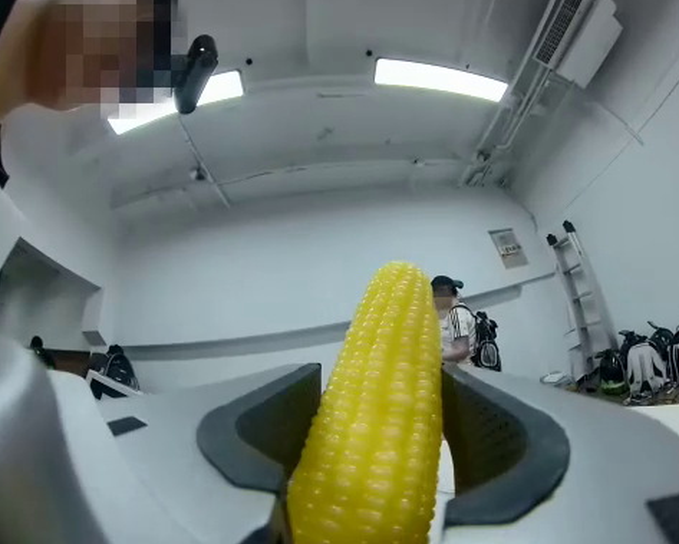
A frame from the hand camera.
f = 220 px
Operator: depth of point column 493, row 187
A: 1.41 metres
B: 8.97 metres
C: 2.62 metres
D: 4.85 metres
Robot: C
Operator: distance camera point column 391, row 131
A: 0.85 metres
B: 1.35 metres
C: 2.13 metres
Robot: C
Operator: Of point column 546, row 228 and point column 553, row 131, which sits deeper in the scene?
A: point column 546, row 228
B: point column 553, row 131
Robot: A
Operator: What's the distance to point column 239, row 246 from the camera position?
A: 0.27 metres
B: 1.16 metres
C: 2.38 metres
D: 0.56 metres
Robot: C
Operator: dist point column 493, row 187 to point column 391, row 131?
A: 1.84 metres
B: 1.25 metres
C: 0.85 metres
D: 0.58 metres
Robot: A
